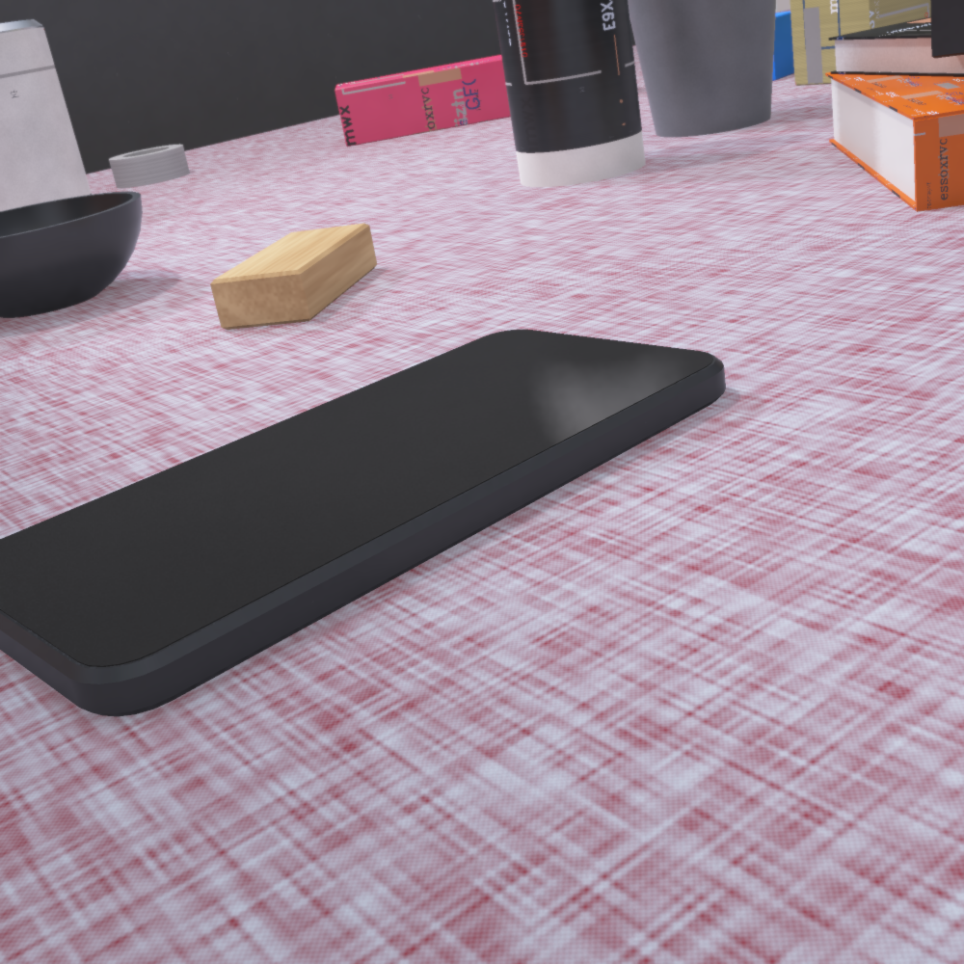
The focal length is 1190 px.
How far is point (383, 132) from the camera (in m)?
0.814
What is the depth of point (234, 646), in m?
0.176
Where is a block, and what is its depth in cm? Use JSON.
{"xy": [294, 277], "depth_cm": 36.5}
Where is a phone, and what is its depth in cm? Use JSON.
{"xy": [323, 510], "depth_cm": 20.7}
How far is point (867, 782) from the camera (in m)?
0.132
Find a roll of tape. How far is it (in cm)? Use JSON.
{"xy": [149, 166], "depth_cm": 79.9}
